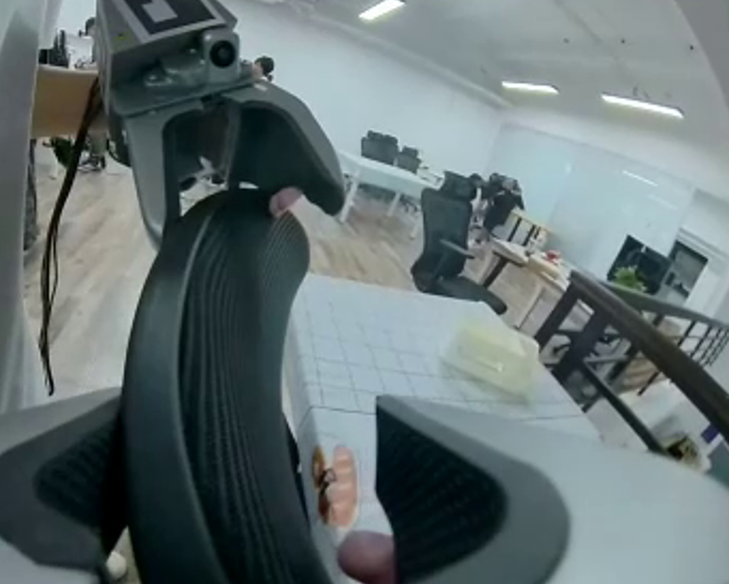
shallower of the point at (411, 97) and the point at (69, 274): the point at (69, 274)
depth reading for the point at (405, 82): 5.72 meters
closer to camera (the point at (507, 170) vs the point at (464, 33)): the point at (464, 33)
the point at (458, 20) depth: 4.99 meters
